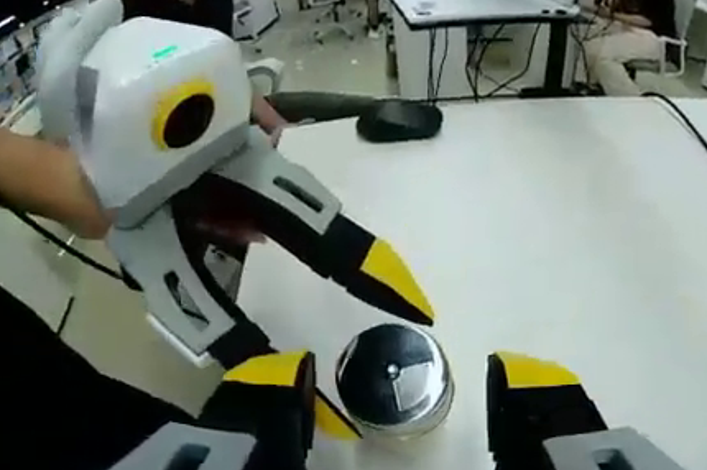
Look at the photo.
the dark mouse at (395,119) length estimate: 9.7cm
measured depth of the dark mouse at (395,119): 38.6cm
